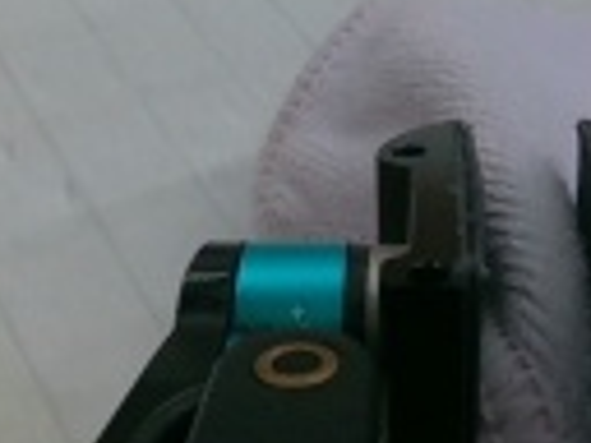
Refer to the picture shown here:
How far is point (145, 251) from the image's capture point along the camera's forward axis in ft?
0.570

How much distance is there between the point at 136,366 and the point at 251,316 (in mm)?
77

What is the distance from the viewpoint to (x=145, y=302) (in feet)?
0.550

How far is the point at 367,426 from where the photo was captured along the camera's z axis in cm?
6.5

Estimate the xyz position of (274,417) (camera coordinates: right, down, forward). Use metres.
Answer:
(-0.001, 0.013, 0.067)

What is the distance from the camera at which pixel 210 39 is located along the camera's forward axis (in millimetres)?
211

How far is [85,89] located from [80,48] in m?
0.012

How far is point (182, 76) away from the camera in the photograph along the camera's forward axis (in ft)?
0.665

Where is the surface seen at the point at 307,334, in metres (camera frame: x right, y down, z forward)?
(0.001, 0.008, 0.076)

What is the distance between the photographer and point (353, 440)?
0.064 m

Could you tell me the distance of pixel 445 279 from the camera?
80mm

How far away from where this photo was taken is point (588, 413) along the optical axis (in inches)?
3.60

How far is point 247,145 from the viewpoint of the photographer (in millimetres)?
192

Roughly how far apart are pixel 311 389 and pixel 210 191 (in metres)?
0.117

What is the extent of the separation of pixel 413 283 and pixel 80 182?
113 millimetres

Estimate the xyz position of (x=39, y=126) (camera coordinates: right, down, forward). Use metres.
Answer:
(-0.046, -0.017, 0.189)
